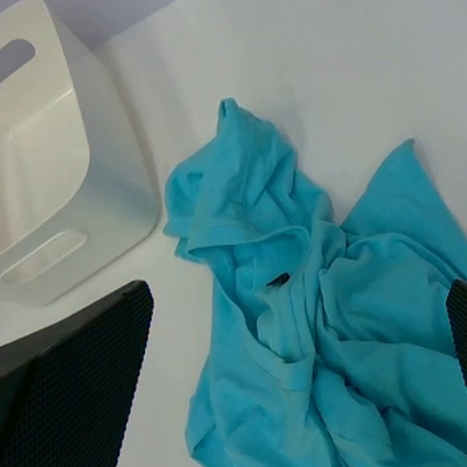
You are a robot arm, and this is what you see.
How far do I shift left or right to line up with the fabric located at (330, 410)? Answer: Right by 2.0 cm.
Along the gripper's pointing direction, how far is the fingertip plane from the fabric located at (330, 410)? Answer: 4.1 cm.
